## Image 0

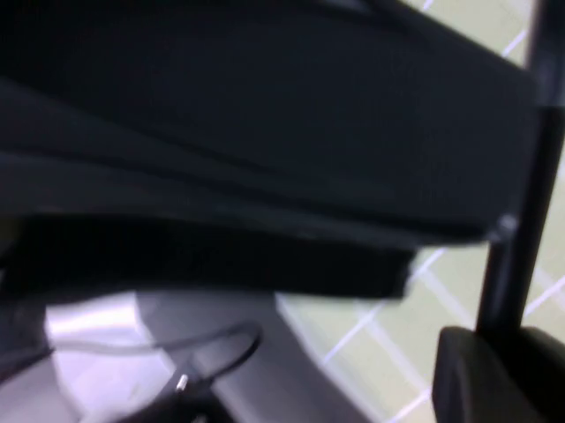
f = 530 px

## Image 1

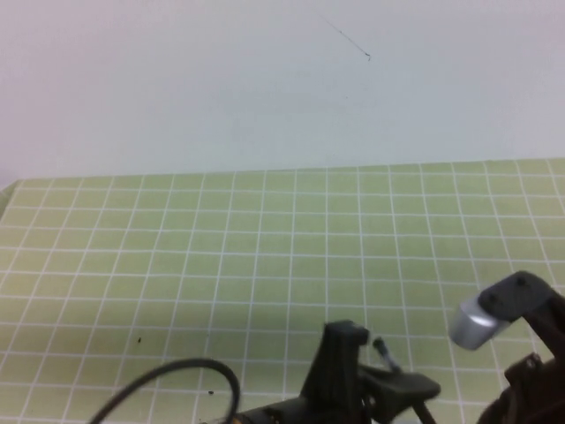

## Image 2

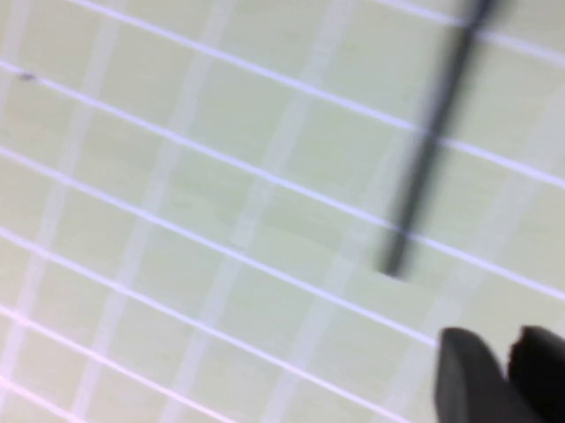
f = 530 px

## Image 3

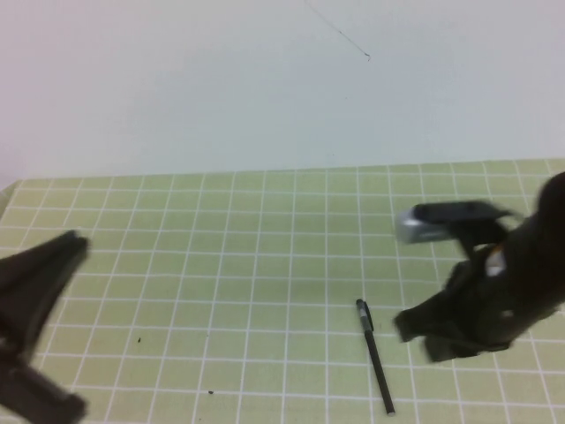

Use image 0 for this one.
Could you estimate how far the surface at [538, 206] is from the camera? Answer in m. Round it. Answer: 0.09 metres
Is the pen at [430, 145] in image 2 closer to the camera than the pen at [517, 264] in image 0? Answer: no
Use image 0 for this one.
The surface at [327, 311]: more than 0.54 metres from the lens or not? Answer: no
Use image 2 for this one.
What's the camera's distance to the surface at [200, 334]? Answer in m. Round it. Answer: 0.24 metres
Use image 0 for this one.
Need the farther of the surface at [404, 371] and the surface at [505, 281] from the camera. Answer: the surface at [404, 371]
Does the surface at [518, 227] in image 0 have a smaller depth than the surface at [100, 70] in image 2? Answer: yes
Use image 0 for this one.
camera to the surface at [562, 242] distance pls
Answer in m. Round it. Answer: 0.23 metres
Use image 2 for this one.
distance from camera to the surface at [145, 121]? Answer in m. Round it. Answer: 0.22 metres
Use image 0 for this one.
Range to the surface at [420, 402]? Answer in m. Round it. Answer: 0.26 metres
